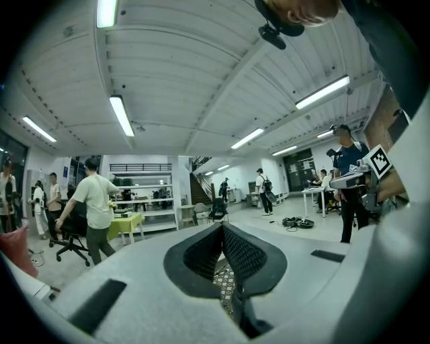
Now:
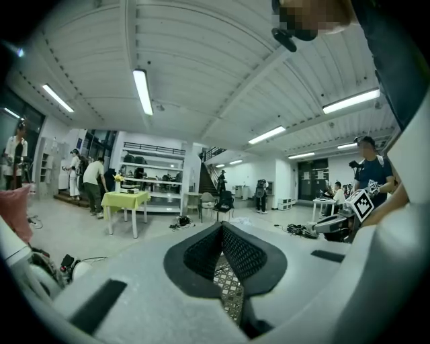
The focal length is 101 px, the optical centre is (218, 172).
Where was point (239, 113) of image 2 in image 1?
[217, 122]
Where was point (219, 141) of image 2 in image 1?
[203, 150]
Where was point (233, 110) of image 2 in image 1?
[211, 120]
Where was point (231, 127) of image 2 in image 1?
[212, 136]
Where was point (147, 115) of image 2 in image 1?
[129, 136]
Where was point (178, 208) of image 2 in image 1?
[173, 223]
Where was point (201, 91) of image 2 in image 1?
[177, 107]
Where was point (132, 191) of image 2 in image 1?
[126, 214]
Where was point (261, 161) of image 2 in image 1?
[247, 162]
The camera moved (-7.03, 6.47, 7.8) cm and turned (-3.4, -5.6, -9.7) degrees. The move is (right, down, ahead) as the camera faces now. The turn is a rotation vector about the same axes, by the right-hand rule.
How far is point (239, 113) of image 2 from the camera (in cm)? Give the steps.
Same point in image 1: (217, 122)
Lens distortion: too large to triangulate
Depth by eye ≈ 230.0 cm
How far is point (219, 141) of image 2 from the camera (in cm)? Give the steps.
Same point in image 1: (203, 150)
Lens distortion: small
Without the rotation = (203, 150) rotated by (3.4, 5.6, 9.7) degrees = (217, 142)
Disparity in x = 217 - 219 = -2 px, too small to triangulate
Depth by eye ≈ 401.9 cm
